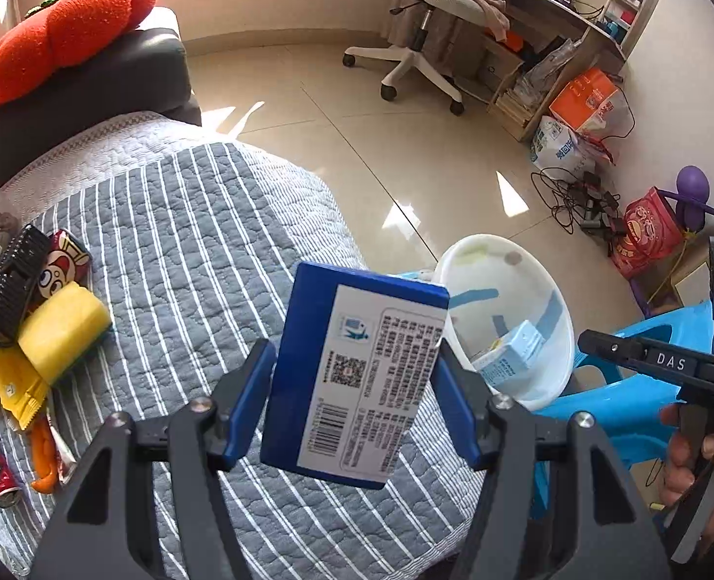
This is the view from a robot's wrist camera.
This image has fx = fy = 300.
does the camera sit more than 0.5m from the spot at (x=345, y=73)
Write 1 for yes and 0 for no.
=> 1
